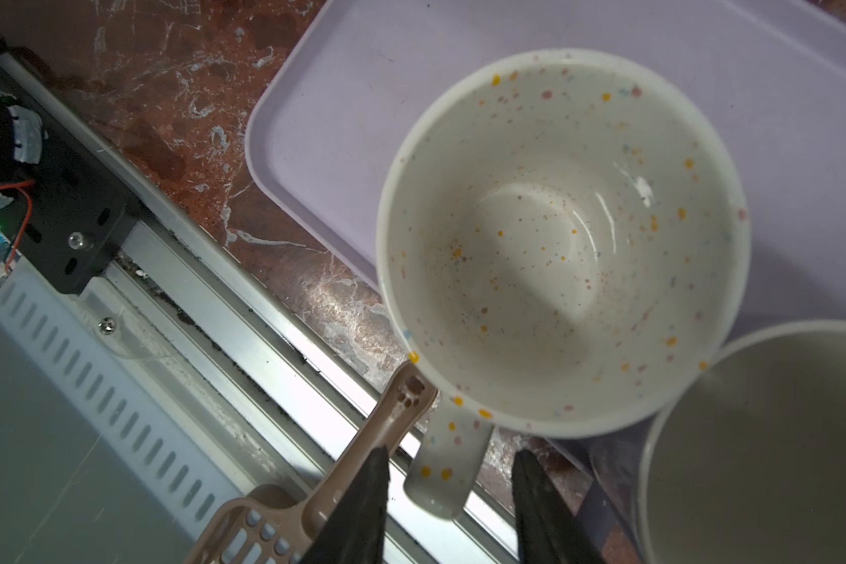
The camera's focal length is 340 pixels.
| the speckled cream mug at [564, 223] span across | 8.7 cm |
